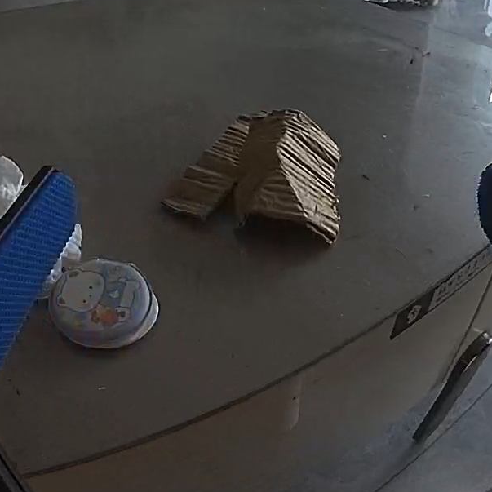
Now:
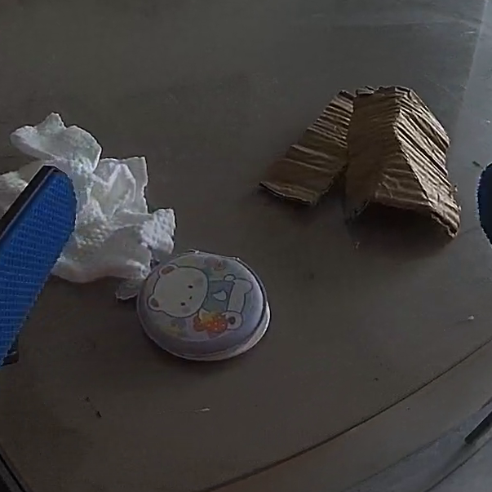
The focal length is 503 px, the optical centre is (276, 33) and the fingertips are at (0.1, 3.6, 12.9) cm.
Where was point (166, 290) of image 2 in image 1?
[71, 290]
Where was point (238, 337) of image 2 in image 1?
[128, 328]
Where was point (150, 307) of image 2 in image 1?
[58, 304]
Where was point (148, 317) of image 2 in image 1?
[57, 313]
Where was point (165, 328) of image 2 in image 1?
[69, 321]
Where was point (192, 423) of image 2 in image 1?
[92, 399]
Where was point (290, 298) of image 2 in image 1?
[182, 297]
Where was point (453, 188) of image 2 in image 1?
[336, 200]
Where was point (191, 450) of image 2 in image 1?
[90, 421]
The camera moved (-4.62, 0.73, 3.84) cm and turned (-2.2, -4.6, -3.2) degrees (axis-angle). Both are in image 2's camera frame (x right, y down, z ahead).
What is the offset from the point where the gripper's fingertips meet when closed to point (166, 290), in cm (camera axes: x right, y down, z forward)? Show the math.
In image 1: (71, 290)
Lens distortion: too large to triangulate
Depth: about 19.2 cm
Right of the camera: about -4.8 cm
Down from the camera: about 11.1 cm
From the fingertips = (right, down, depth) - fingertips = (-4.8, 11.1, 19.2) - (0.1, 3.6, 12.9) = (-4.9, 7.5, 6.3) cm
Between the fingers? no
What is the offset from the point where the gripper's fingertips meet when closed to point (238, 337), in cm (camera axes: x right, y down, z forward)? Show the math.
In image 1: (128, 328)
Lens distortion: too large to triangulate
Depth: about 17.6 cm
Right of the camera: about -1.5 cm
Down from the camera: about 12.3 cm
From the fingertips = (right, down, depth) - fingertips = (-1.5, 12.3, 17.6) - (0.1, 3.6, 12.9) = (-1.6, 8.7, 4.7) cm
Between the fingers? no
